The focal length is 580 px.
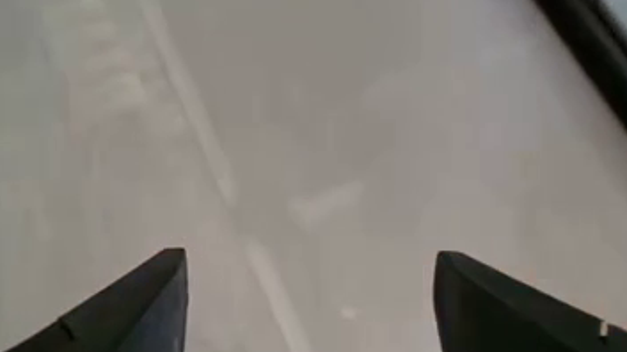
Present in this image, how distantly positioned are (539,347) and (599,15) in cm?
32.7

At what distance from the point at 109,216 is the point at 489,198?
0.616 feet

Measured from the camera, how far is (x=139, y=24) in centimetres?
30.3

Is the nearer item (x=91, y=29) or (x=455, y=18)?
(x=91, y=29)

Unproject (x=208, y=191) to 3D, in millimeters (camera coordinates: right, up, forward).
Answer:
(-51, -7, 272)

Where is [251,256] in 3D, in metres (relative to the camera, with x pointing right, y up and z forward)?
(-0.029, -0.037, 0.263)

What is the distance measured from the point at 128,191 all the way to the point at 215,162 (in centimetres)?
4.4

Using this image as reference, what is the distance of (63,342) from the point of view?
0.07m

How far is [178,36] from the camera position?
305 millimetres

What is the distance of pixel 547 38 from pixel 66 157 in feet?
0.92

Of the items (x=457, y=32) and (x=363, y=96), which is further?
(x=457, y=32)

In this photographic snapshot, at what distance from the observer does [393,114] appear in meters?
0.31

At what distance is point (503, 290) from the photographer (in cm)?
9.1

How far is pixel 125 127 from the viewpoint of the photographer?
0.910 feet

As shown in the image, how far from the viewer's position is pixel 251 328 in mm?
251

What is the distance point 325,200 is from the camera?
28.3cm

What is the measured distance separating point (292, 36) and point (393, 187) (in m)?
0.10

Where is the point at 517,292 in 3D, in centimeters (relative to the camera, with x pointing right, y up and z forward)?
(3.1, -1.8, 9.1)

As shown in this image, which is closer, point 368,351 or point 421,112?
point 368,351

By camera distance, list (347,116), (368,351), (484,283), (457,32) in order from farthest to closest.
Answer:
(457,32)
(347,116)
(368,351)
(484,283)

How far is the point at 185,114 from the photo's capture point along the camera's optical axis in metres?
0.29

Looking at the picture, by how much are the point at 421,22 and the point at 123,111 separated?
0.18 meters

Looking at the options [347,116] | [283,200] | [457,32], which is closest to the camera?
[283,200]
